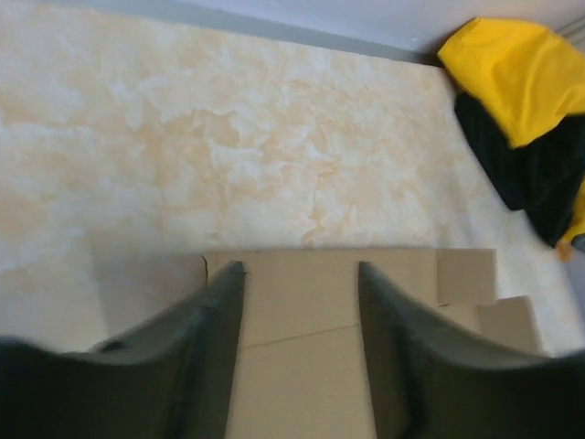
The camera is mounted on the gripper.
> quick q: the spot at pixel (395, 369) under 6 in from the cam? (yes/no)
Yes.
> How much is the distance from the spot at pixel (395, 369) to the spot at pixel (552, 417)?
Around 1.9 in.
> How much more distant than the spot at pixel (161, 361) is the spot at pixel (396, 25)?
Around 15.8 in.
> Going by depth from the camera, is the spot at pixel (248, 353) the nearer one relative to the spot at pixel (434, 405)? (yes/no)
No.
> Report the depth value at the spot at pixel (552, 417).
Around 1.5 in.
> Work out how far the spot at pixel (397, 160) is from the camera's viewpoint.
Around 16.6 in.
